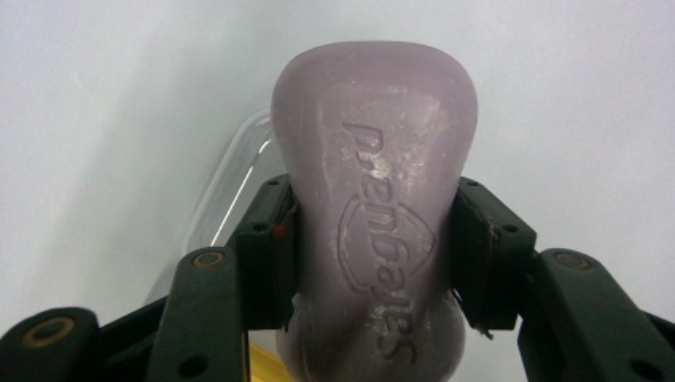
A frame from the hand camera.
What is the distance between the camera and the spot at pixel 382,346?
I'd say 2.9 in.
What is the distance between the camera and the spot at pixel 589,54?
I'd say 6.4 in.
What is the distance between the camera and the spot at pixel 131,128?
I'd say 6.8 in.
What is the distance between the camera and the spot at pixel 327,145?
I'd say 3.1 in.
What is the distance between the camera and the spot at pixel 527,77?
I'd say 6.4 in.
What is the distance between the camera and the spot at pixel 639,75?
I'd say 6.4 in.
